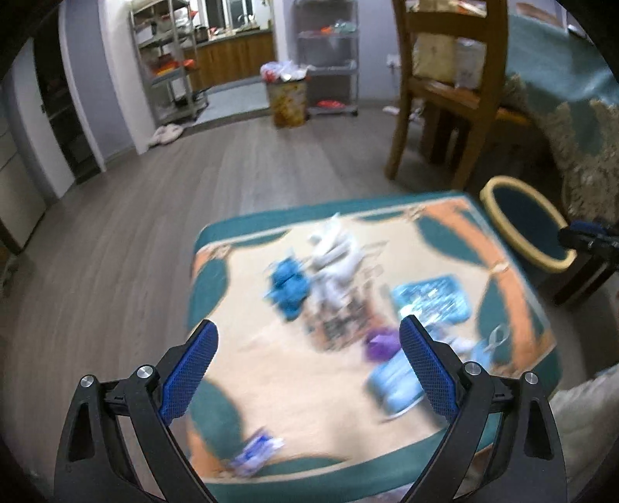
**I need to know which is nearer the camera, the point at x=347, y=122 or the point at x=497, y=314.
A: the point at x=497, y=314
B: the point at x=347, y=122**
A

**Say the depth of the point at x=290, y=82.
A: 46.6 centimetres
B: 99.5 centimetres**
B

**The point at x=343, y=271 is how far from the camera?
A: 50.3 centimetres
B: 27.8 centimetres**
B

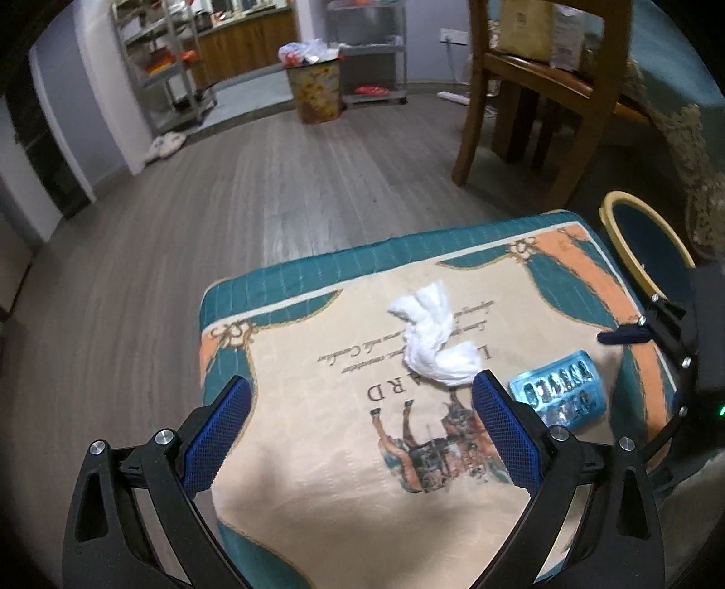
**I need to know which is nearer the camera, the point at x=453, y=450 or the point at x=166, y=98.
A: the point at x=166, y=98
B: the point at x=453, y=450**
B

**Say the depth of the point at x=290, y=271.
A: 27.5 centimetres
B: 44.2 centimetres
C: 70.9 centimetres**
A

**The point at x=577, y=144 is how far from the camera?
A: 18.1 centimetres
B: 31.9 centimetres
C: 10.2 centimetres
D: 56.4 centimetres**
B

